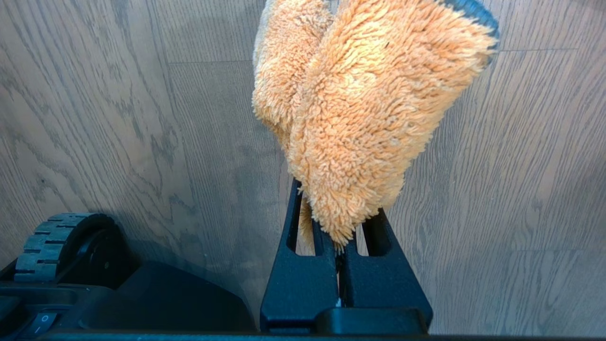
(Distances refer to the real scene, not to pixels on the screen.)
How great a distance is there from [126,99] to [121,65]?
0.142ft

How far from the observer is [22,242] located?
1.673ft

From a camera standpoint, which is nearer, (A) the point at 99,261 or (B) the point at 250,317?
(A) the point at 99,261

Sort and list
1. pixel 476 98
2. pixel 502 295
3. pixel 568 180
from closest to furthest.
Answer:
1. pixel 476 98
2. pixel 568 180
3. pixel 502 295

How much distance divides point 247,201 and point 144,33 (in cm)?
26.1

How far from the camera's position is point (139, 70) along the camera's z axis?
39.0cm

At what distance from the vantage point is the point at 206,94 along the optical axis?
403 mm

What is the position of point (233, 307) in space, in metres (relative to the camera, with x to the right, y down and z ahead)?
(-0.118, 0.237, 0.521)

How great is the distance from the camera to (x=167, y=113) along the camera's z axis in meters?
0.414

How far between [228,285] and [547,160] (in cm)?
54.8

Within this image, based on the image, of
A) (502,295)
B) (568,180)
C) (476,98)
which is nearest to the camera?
(476,98)

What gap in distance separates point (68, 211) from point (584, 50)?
0.770m

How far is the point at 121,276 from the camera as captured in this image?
0.493 m

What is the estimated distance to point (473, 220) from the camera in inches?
18.94

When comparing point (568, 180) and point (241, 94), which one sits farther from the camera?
point (568, 180)

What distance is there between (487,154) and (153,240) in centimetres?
53.9

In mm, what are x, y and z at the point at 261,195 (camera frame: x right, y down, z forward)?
(-62, 39, 465)

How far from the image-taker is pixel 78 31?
0.371 m

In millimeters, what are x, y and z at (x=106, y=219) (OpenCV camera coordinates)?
(-298, 76, 461)

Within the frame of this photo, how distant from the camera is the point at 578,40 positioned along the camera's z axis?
0.370 m

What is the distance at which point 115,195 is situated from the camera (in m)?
0.469

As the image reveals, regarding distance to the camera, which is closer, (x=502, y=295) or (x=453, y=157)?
(x=453, y=157)
